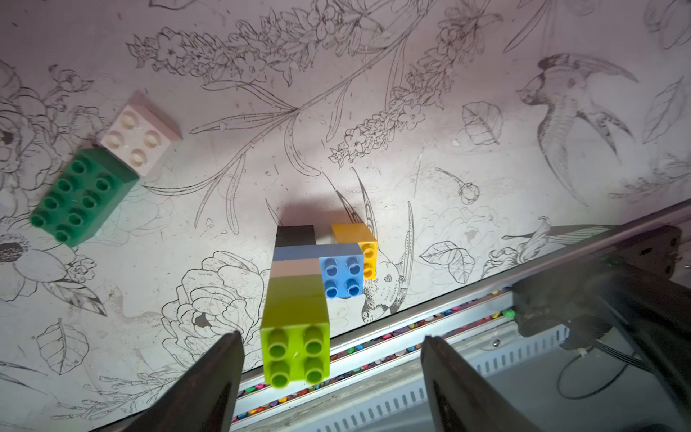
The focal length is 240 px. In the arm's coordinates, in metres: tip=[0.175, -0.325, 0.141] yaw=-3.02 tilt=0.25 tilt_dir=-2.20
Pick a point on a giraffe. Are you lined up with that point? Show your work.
Giraffe: pixel (296, 299)
Spot straight below the gripper: (324, 299)
Offset right in the image ≈ -0.014 m
Offset up in the image ≈ 0.000 m
Image right, in the arm's axes = (cos(yaw), sin(yaw)) = (cos(-3.02), sin(-3.02)) = (-0.993, -0.121)
Image up, in the arm's axes = (-sin(yaw), cos(yaw)) = (0.121, -0.993)
Move = offset right · image right + offset up · image up = -0.014 · (-0.993, -0.121) + 0.000 · (0.121, -0.993) = (0.014, 0.002) m
Goal = tip + move = (0.175, -0.325) + (0.014, 0.002) = (0.189, -0.323) m
Distance to move = √(0.014² + 0.002²) = 0.014 m
Lined up (within 0.02 m)? 0.014 < 0.02, so yes
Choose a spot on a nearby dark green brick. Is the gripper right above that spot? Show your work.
Nearby dark green brick: pixel (80, 195)
Spot straight below the gripper: (324, 299)
Offset right in the image ≈ -0.160 m
Offset up in the image ≈ 0.039 m
Image right, in the arm's axes = (cos(yaw), sin(yaw)) = (cos(-3.02), sin(-3.02)) = (-0.993, -0.121)
Image up, in the arm's axes = (-sin(yaw), cos(yaw)) = (0.121, -0.993)
Move = offset right · image right + offset up · image up = -0.160 · (-0.993, -0.121) + 0.039 · (0.121, -0.993) = (0.164, -0.019) m
Goal = tip + move = (0.175, -0.325) + (0.164, -0.019) = (0.339, -0.344) m
Distance to move = √(0.164² + (-0.019)²) = 0.165 m
Lined up (within 0.02 m)? 0.165 ≥ 0.02, so no
